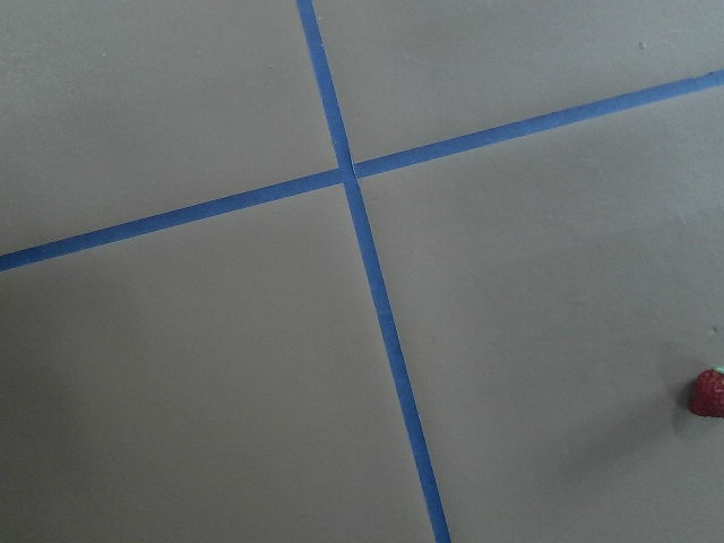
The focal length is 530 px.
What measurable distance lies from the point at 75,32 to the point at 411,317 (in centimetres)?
28.6

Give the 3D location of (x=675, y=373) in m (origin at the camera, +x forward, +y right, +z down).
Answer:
(0.344, 0.205, 0.065)

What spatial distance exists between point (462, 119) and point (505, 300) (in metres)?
0.12

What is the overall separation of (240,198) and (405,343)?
0.468ft

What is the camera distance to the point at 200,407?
343 millimetres

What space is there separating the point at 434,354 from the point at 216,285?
14.9 cm

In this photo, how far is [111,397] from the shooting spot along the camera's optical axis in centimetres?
34.3

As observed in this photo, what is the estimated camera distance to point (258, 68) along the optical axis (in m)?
0.34

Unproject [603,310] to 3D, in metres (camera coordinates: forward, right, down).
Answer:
(0.343, 0.157, 0.023)

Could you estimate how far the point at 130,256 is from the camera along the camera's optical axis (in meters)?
0.34

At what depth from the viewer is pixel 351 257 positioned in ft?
1.12

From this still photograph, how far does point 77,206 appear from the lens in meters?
0.34

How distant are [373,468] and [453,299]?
0.401 ft

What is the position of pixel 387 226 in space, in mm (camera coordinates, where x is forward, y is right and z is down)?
(342, 16, -31)

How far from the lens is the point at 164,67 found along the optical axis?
340mm

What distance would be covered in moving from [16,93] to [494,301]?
1.112ft

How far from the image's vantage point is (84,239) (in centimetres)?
34.1

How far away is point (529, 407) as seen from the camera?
344mm
